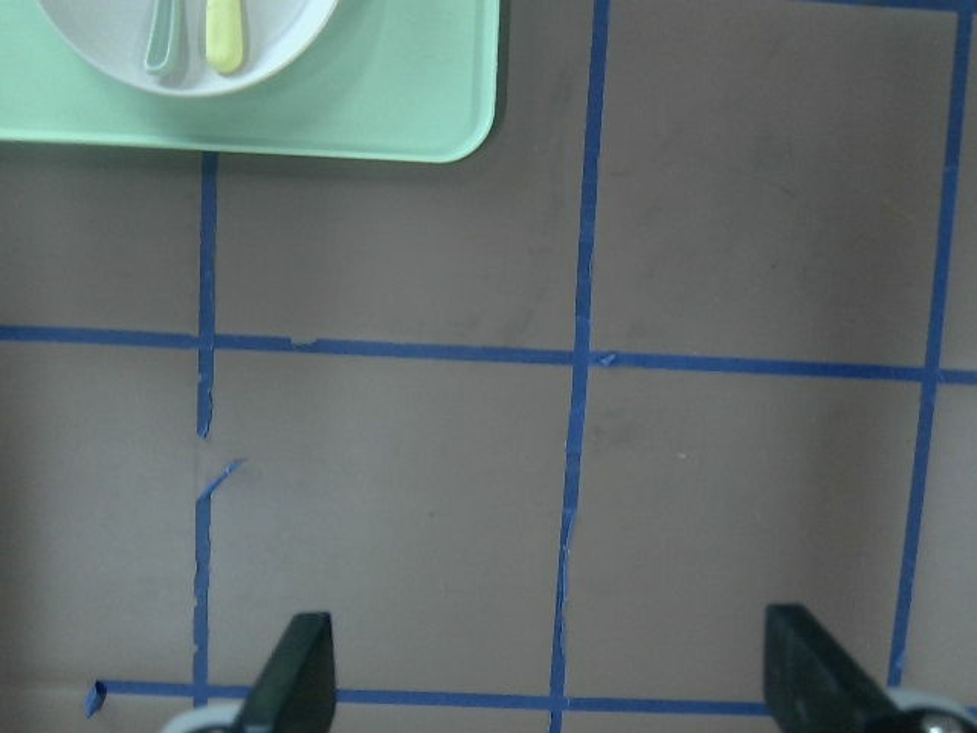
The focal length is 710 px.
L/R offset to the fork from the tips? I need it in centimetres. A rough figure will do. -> left 18 centimetres
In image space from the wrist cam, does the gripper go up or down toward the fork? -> up
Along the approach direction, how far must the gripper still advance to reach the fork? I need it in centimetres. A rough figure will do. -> 29 centimetres
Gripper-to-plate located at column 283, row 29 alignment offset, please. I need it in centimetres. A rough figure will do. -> left 14 centimetres, up 24 centimetres
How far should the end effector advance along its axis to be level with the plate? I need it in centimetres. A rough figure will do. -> 30 centimetres
